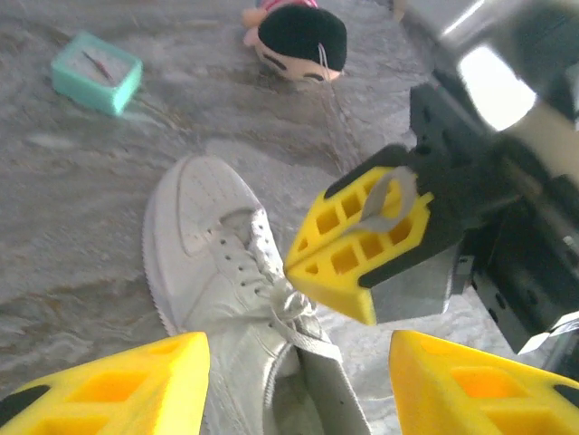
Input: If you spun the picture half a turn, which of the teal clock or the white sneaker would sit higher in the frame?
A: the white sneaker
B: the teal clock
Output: A
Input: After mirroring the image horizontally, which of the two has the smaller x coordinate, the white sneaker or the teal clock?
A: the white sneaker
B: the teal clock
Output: A
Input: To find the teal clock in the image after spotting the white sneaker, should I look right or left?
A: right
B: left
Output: B
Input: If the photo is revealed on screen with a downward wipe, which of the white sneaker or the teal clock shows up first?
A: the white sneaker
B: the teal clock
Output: B
